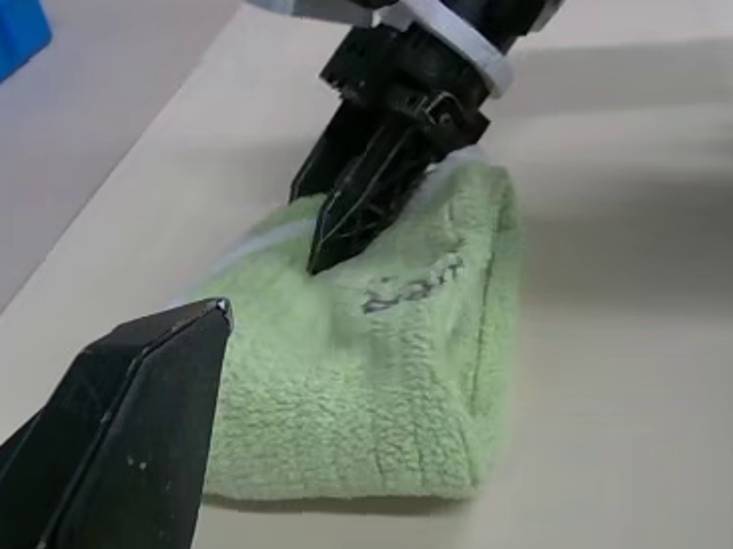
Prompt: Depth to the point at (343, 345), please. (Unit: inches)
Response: 10.4 in.

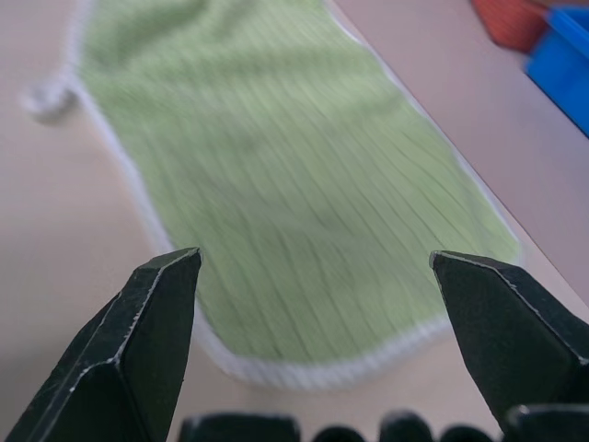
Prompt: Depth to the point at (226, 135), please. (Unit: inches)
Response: 8.5 in.

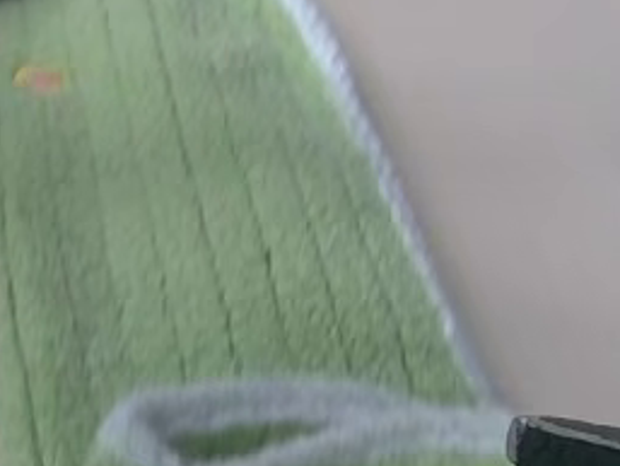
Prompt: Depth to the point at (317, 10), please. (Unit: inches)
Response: 12.0 in.

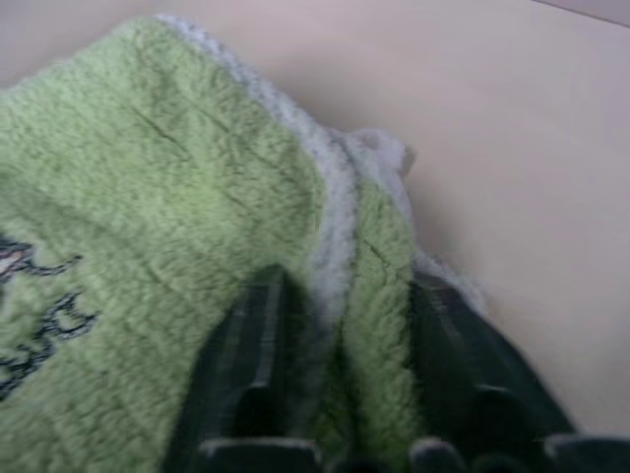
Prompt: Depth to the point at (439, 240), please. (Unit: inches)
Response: 4.5 in.

